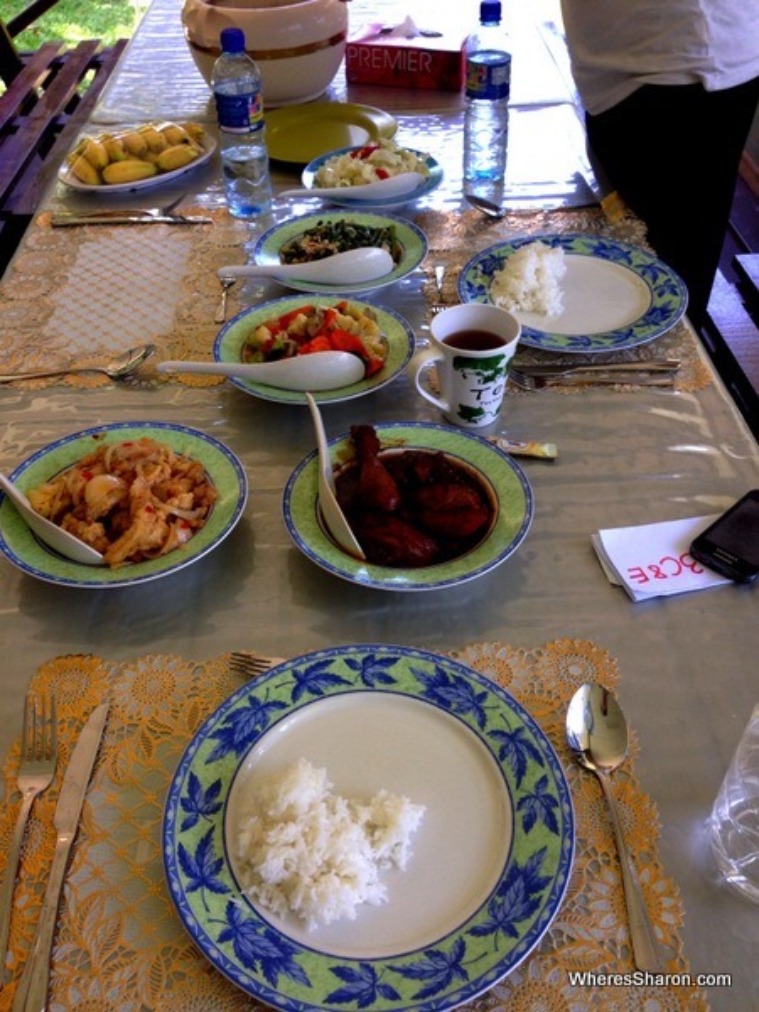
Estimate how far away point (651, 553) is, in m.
0.853
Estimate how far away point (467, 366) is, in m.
1.013
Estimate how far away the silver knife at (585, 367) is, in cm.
112.7
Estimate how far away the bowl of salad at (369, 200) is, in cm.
155.5
